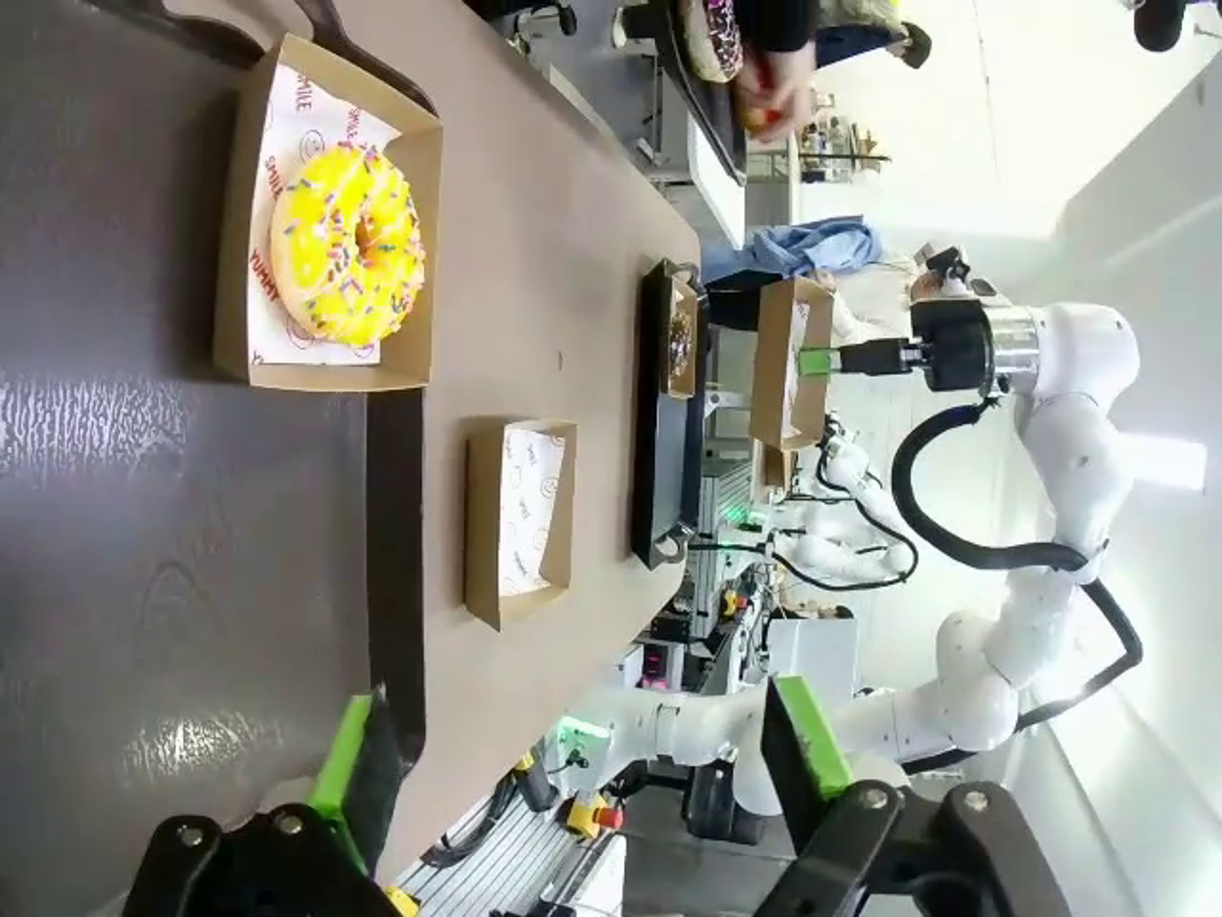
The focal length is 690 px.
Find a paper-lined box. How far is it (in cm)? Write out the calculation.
Location: (524, 459)
Edge pixels: (518, 618), (522, 421)
Size in pixels = sqrt((522 - 518)**2 + (618 - 421)**2) = 197 px
Physical size ~ 15.2 cm
Depth = focal length * physical size / size in pixels = 690 * 15.2 / 197 = 53.2 cm
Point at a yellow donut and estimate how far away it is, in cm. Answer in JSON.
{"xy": [346, 228], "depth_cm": 26.8}
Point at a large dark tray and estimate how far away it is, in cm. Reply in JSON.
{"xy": [205, 583], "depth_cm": 25.9}
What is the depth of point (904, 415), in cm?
420.7
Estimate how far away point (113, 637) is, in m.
0.212
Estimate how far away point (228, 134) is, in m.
0.244
